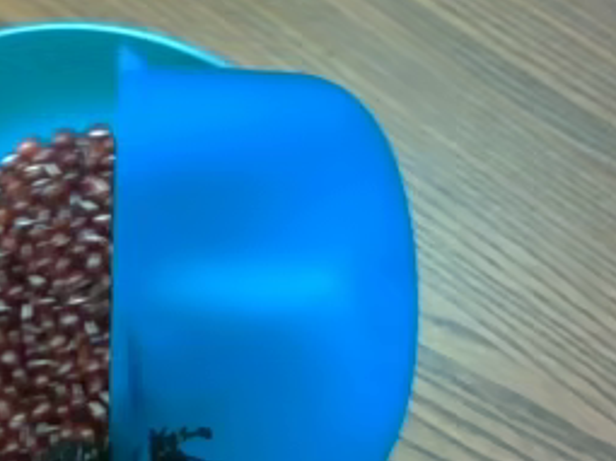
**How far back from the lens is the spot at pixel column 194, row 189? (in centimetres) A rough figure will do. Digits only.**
12

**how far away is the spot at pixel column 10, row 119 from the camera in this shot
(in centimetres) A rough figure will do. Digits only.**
22

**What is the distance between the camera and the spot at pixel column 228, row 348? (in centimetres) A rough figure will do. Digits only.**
11

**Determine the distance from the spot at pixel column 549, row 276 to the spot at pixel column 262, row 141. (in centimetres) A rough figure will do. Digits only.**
22

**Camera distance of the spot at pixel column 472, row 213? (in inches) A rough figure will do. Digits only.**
13

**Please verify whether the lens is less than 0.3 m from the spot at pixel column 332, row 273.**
Yes.

